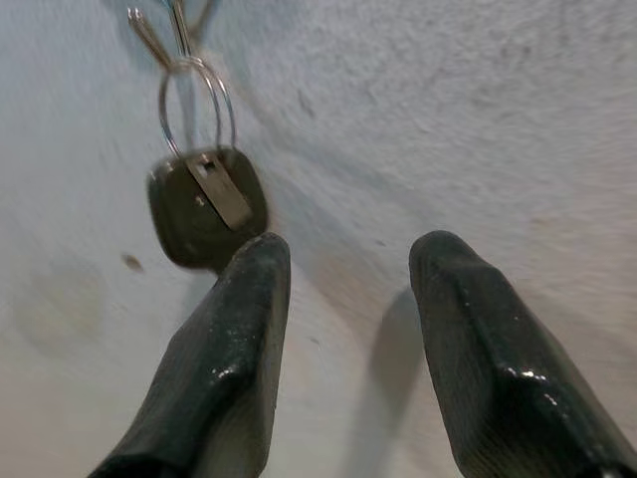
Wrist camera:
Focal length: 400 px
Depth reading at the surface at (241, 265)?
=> The depth is 9.1 centimetres.
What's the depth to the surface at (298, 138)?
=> That's 11.2 centimetres.
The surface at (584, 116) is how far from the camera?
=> 8.4 centimetres.
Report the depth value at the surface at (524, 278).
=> Maybe 10.0 centimetres.
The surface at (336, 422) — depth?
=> 14.6 centimetres or so.
